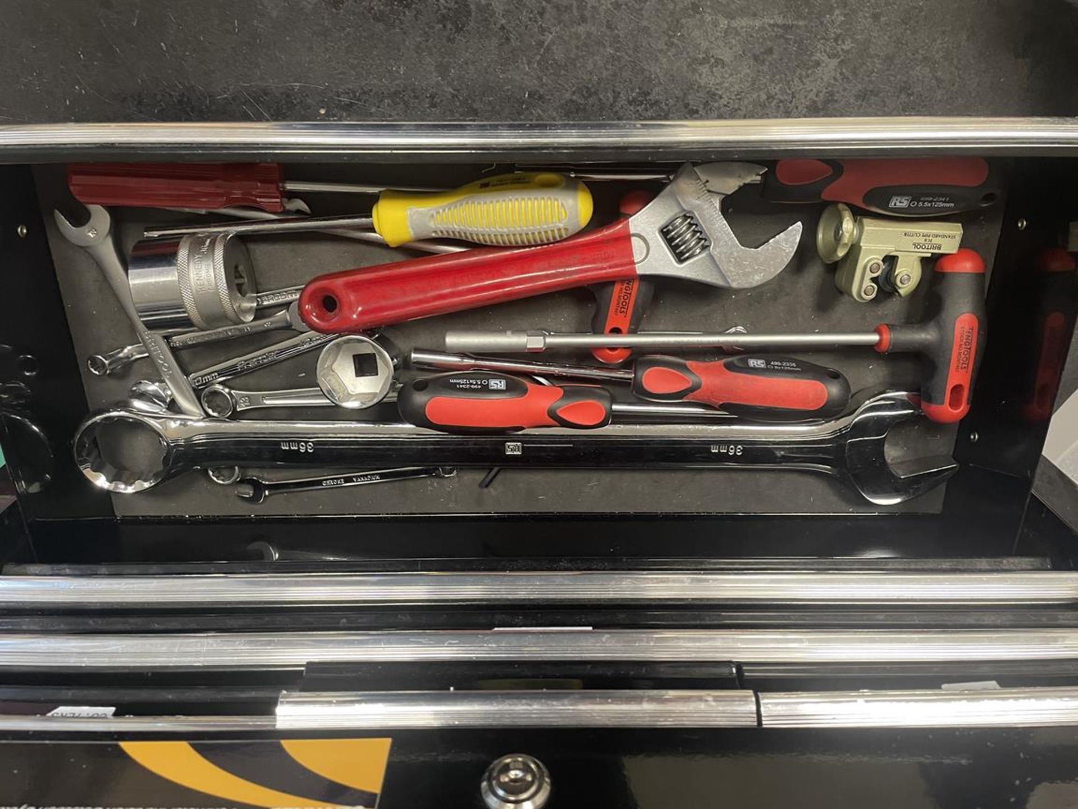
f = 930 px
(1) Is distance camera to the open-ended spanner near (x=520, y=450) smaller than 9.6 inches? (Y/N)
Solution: N
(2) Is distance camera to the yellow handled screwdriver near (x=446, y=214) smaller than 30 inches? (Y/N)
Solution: Y
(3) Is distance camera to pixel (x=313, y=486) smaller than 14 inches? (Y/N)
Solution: N
